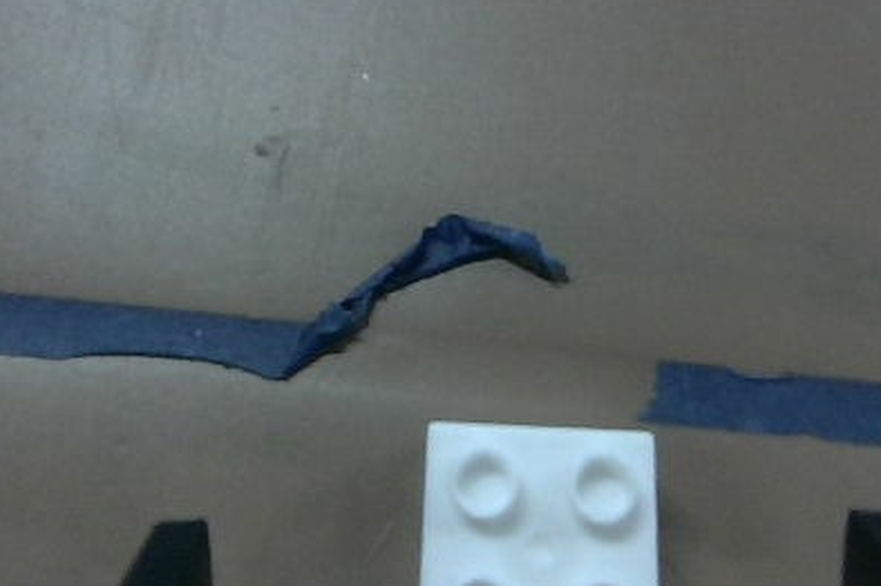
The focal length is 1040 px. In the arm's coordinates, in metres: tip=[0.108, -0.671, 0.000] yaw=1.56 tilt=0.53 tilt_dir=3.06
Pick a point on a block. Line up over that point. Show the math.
Block: at (540, 549)
Where the gripper would land: (521, 542)
Error right in the picture: about 0.001 m
Error up in the picture: about -0.003 m
Picture right, in the arm's axes = (cos(yaw), sin(yaw)) = (cos(1.56), sin(1.56)) = (0.011, 1.000)
Picture up, in the arm's axes = (-sin(yaw), cos(yaw)) = (-1.000, 0.011)
Move = error right * picture right + error up * picture up = 0.001 * (0.011, 1.000) + (-0.003) * (-1.000, 0.011) = (0.003, 0.001) m
Goal = tip + move = (0.108, -0.671) + (0.003, 0.001) = (0.111, -0.670) m
Distance to move = sqrt(0.003^2 + 0.001^2) = 0.003 m
Lined up to begin with (within 0.02 m)? 0.003 < 0.02, so yes
